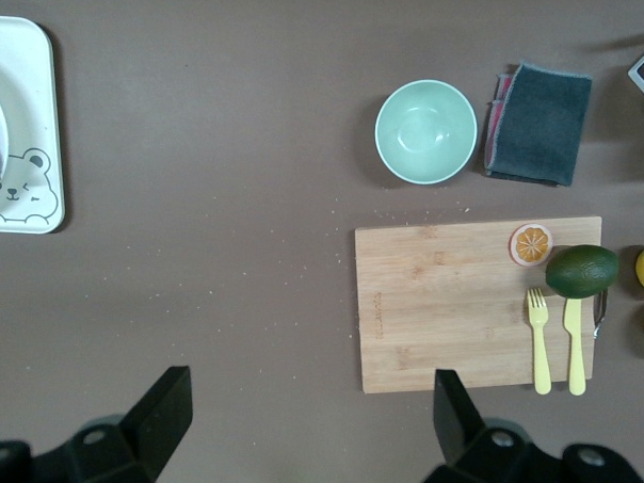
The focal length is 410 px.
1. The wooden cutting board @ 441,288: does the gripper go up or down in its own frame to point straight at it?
To aim directly at the wooden cutting board @ 441,288, the end effector must shift, in its own frame, down.
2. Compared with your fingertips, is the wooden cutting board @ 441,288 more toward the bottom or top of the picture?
The wooden cutting board @ 441,288 is nearer the top of the picture than the fingertips.
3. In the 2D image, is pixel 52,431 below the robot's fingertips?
Yes.
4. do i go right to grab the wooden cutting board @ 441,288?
Yes.
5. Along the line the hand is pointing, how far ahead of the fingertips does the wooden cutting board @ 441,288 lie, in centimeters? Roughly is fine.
The along-axis distance from the fingertips to the wooden cutting board @ 441,288 works out to 38 cm.
